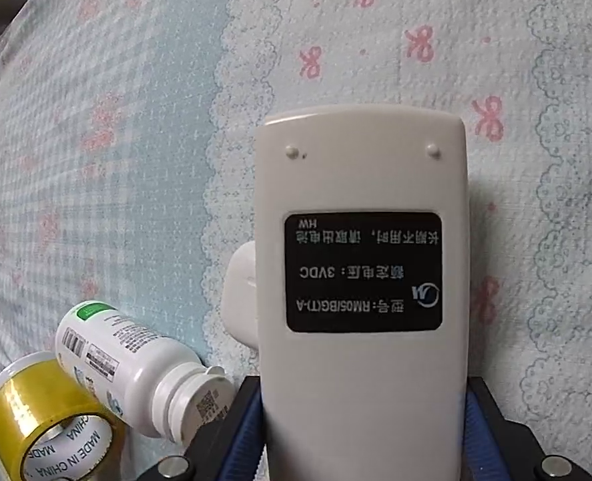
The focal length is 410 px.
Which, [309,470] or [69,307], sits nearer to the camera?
[309,470]

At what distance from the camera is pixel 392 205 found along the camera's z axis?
0.098 meters

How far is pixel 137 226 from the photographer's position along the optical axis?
0.800 feet

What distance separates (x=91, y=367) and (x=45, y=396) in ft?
0.190

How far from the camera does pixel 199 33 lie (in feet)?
0.747

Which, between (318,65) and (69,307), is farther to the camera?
(69,307)

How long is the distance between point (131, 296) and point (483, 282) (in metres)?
0.206

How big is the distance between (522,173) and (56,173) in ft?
1.171

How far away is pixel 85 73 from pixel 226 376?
29.1cm

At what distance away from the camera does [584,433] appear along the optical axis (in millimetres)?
106

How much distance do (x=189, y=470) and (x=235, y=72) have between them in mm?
190

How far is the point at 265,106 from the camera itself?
0.193 m

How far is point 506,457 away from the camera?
6.9cm

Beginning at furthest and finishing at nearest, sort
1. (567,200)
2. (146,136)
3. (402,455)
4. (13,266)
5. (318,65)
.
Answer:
1. (13,266)
2. (146,136)
3. (318,65)
4. (567,200)
5. (402,455)

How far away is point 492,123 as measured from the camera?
0.134m

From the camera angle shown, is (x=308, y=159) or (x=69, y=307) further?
(x=69, y=307)

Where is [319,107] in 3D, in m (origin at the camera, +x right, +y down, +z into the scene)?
(0.005, -0.035, 0.104)

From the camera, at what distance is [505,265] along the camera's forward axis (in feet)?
0.422

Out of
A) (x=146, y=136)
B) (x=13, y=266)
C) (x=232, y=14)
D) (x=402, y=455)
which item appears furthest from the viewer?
(x=13, y=266)

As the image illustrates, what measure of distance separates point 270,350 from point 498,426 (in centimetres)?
6.0

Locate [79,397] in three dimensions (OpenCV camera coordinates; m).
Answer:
(-0.146, 0.096, 0.227)

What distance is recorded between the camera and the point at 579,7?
0.373 feet

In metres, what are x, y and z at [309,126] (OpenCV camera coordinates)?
(0.003, -0.029, 0.103)
